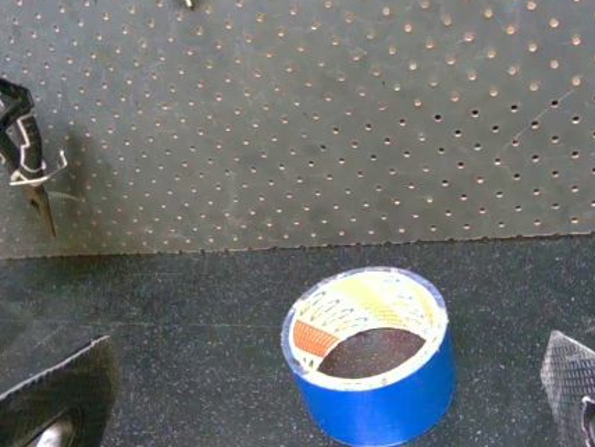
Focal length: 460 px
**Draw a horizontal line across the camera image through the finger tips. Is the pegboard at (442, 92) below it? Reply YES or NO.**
NO.

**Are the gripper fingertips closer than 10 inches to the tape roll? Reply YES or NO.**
YES.

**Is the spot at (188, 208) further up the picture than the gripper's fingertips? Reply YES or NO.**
YES.

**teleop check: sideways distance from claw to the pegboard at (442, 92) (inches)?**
Right: 2.9 inches.

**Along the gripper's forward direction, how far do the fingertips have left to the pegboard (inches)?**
9.7 inches.

